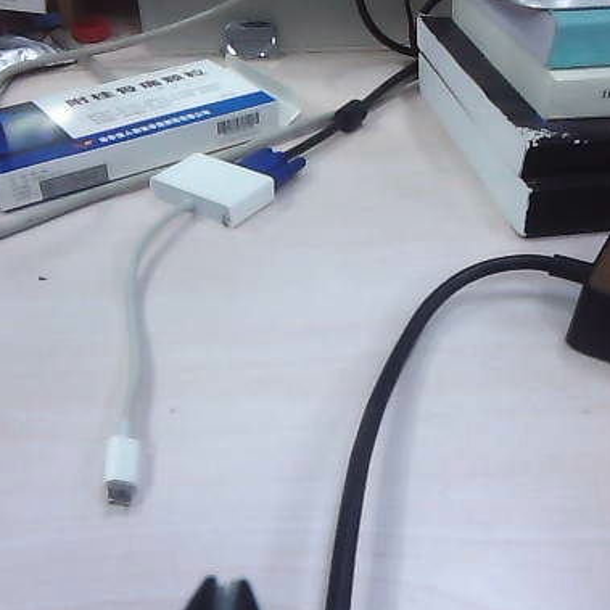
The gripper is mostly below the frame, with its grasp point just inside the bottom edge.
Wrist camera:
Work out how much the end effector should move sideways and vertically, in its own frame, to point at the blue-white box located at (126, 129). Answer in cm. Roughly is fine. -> 10 left and 5 down
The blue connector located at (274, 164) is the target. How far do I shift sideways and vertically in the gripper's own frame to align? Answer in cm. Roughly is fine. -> 1 left and 6 down
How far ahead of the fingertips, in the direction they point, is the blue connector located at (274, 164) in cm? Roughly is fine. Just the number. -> 35
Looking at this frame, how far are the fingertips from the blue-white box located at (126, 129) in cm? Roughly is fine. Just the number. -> 39
